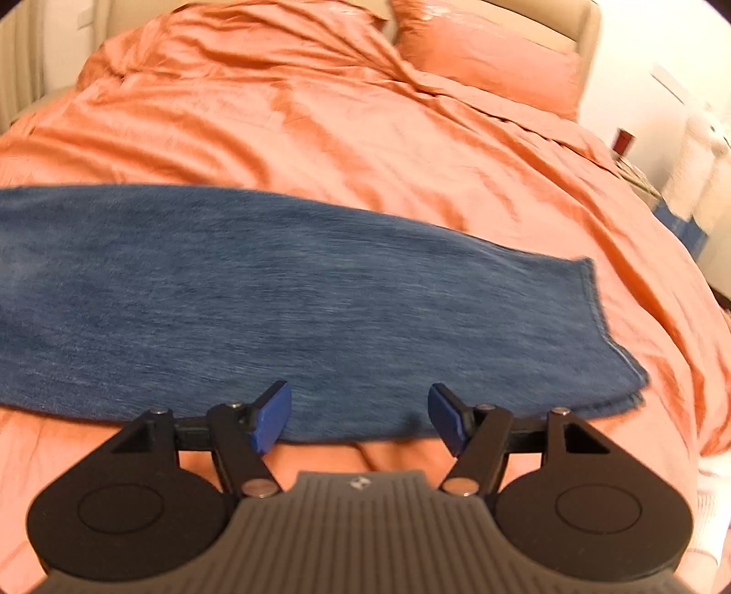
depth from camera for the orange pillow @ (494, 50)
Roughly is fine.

approximately 717 millimeters

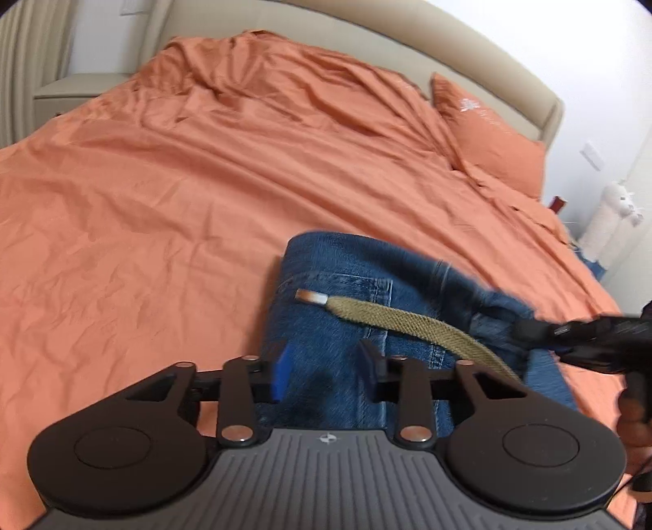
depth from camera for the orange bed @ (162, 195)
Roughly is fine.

approximately 287 millimeters

